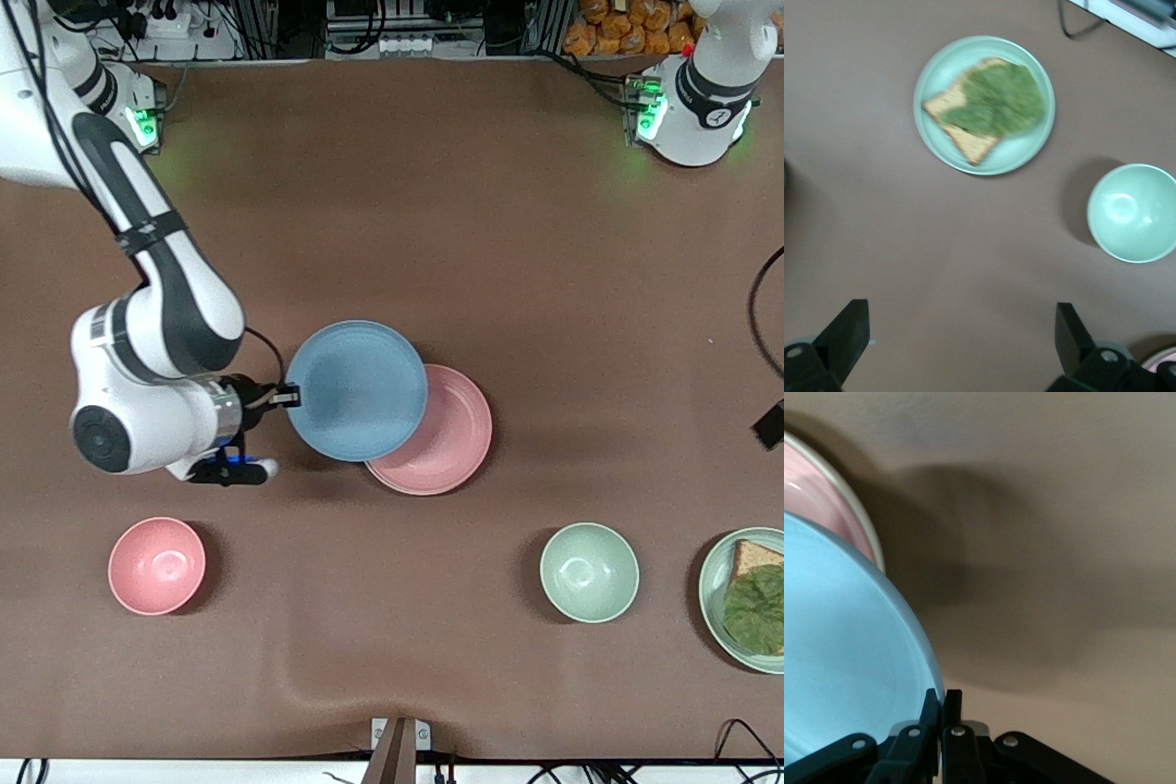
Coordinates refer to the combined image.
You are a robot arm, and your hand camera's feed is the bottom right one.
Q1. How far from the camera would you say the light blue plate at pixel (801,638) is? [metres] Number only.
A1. 0.190

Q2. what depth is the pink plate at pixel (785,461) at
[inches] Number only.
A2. 8.2

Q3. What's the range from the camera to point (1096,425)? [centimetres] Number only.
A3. 16.2

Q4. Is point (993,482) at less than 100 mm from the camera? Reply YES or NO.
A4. NO

